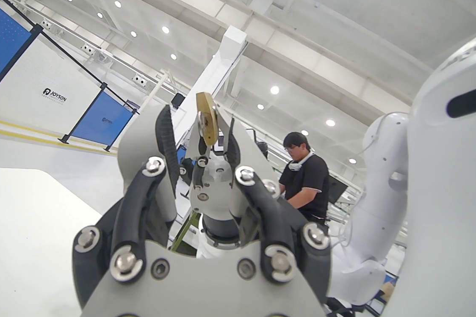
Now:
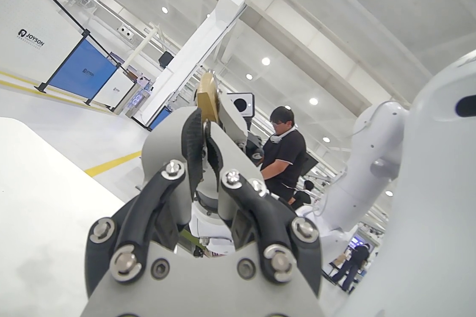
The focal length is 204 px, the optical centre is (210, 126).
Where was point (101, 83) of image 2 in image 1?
[118, 129]
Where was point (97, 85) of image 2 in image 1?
[115, 131]
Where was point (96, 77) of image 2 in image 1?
[114, 124]
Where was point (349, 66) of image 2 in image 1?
[360, 83]
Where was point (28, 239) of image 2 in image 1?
[49, 283]
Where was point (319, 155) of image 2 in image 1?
[348, 178]
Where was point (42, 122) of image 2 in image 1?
[65, 172]
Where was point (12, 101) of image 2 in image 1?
[37, 154]
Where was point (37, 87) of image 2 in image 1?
[61, 139]
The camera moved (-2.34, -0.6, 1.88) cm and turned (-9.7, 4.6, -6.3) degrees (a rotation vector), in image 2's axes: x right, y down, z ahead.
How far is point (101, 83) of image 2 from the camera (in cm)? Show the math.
Same point in image 1: (118, 129)
Lens distortion: small
Corrected for the turn = (118, 129) rotated by (9.7, -4.6, 6.3) degrees = (98, 82)
Disparity in x = 98 - 101 = -3 px, too small to triangulate
Depth by eye: about 413.5 cm
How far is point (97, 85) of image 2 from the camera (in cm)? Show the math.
Same point in image 1: (115, 131)
Lens distortion: small
Corrected for the turn = (115, 131) rotated by (9.7, -4.6, 6.3) degrees = (95, 84)
Disparity in x = 95 - 97 = -2 px, too small to triangulate
Depth by eye: about 408.1 cm
